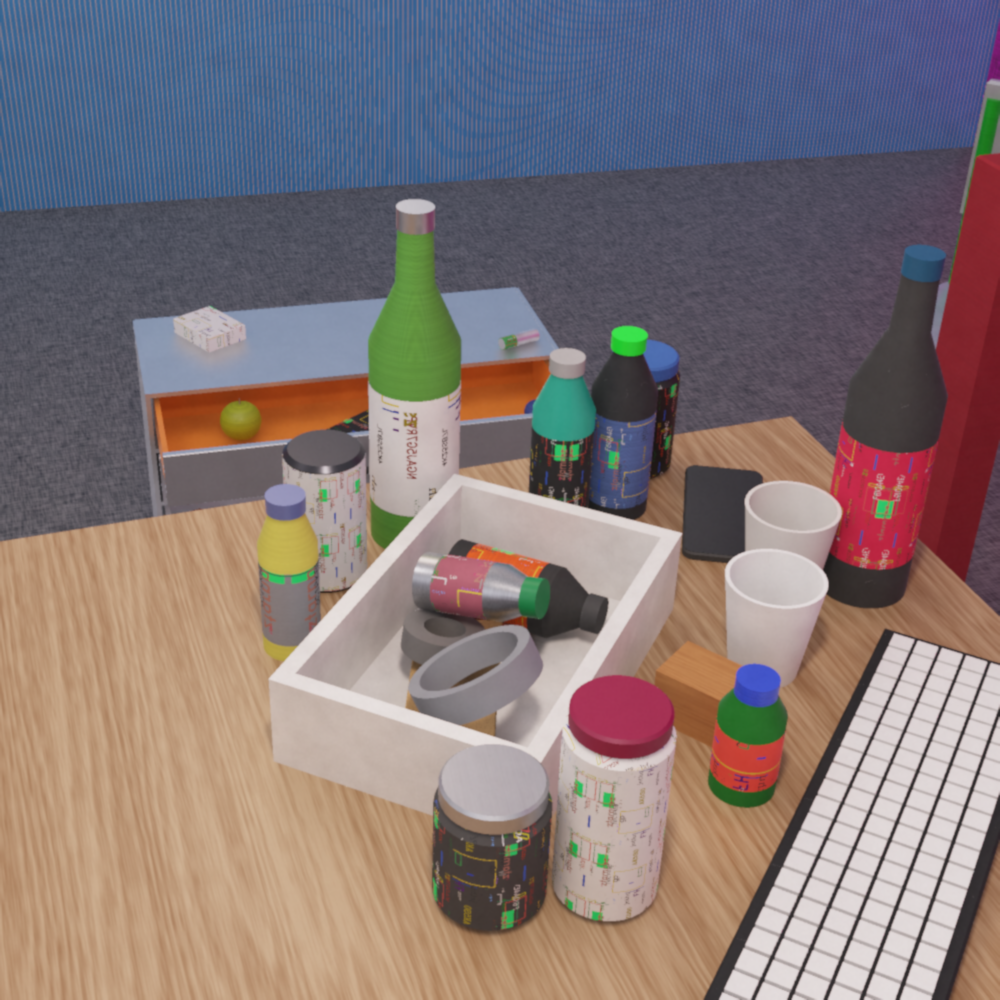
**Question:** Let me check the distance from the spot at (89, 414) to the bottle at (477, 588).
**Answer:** around 2366 mm

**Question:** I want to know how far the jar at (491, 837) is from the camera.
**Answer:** around 913 mm

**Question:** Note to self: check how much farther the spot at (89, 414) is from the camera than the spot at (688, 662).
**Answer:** around 2182 mm

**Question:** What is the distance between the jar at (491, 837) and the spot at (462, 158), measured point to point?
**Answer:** around 3811 mm

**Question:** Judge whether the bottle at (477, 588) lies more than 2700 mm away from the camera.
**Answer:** no

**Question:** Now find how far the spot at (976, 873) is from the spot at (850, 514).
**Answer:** around 328 mm

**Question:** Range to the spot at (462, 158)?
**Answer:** around 4523 mm

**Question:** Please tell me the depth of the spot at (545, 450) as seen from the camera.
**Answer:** around 1294 mm

